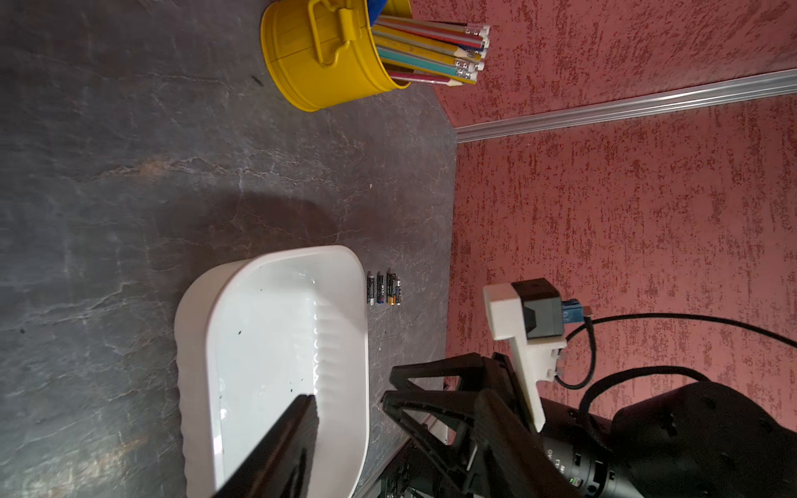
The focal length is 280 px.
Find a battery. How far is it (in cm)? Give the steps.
Location: (380, 277)
Opposite edges: (380, 272), (380, 303)
Size in pixels = 303 - 272 = 31 px
True size ≈ 4.7 cm
Depth = focal length · true size / size in pixels = 280 · 4.7 / 31 = 42.5 cm
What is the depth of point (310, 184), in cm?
31.3
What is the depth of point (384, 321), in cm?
47.4
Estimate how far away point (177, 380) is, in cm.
19.3
